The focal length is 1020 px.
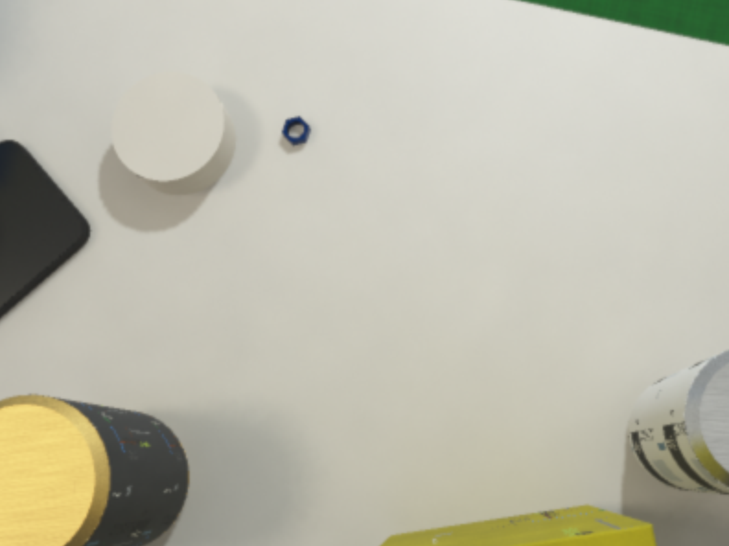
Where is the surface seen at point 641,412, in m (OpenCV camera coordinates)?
(0.122, 0.062, 0.448)

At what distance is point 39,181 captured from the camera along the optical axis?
52.6 centimetres

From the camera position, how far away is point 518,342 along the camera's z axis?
1.625 ft

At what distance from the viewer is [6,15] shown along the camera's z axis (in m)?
0.555

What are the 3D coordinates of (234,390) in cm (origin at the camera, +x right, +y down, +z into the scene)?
(-6.4, 5.8, 50.4)

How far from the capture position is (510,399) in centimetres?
49.1

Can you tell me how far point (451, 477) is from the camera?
1.597 feet

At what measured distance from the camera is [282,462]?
0.496 metres

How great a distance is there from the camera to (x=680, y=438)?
367 mm

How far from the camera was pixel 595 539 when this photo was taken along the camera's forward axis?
0.313m

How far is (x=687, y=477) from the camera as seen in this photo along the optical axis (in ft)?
1.292

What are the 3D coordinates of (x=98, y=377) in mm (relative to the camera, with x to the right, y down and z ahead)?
(-133, 52, 512)
